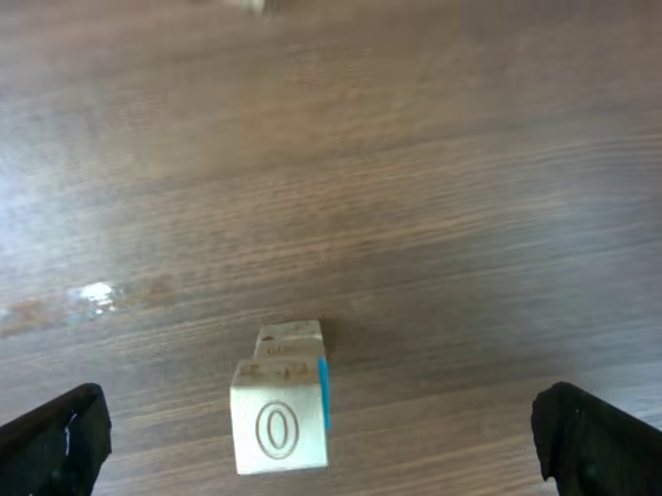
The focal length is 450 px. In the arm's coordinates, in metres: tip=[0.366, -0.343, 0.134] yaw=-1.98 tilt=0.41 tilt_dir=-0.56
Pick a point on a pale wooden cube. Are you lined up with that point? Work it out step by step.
Pale wooden cube: at (277, 411)
Where the gripper would land: (309, 299)
Gap right in the image ≈ -0.012 m
Gap up in the image ≈ -0.022 m
Image right, in the arm's axes = (cos(yaw), sin(yaw)) = (cos(-1.98), sin(-1.98)) = (-0.398, -0.917)
Image up, in the arm's axes = (-sin(yaw), cos(yaw)) = (0.917, -0.398)
Move = gap right * image right + gap up * image up = -0.012 * (-0.398, -0.917) + (-0.022) * (0.917, -0.398) = (-0.015, 0.020) m
New position = tip + move = (0.366, -0.343) + (-0.015, 0.020) = (0.351, -0.323) m
Length of the move = sqrt((-0.015)^2 + 0.020^2) = 0.025 m
Lined up (within 0.02 m)? 0.025 >= 0.02, so no
